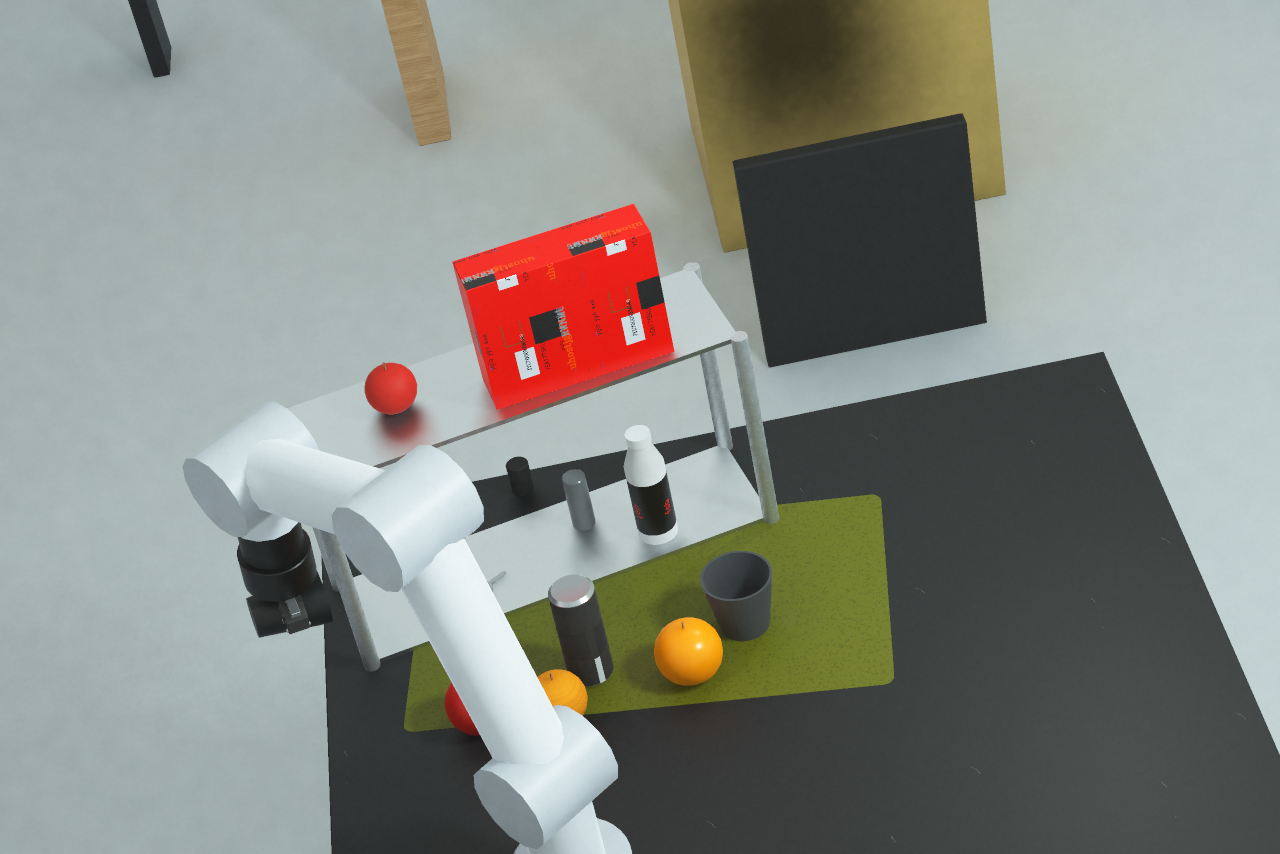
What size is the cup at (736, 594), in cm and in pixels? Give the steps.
Actual span ≈ 10.3 cm
Endpoints: (736, 551), (736, 640)
Apparent span = 640 - 551 = 89 px
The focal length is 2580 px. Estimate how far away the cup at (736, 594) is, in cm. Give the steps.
Depth = focal length * actual span / apparent span = 2580 * 10.3 / 89 = 298.6 cm
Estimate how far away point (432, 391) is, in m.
2.963
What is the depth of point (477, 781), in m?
2.616
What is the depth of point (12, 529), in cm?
487.1
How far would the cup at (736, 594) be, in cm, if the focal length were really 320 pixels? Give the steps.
Depth = focal length * actual span / apparent span = 320 * 10.3 / 89 = 37.0 cm
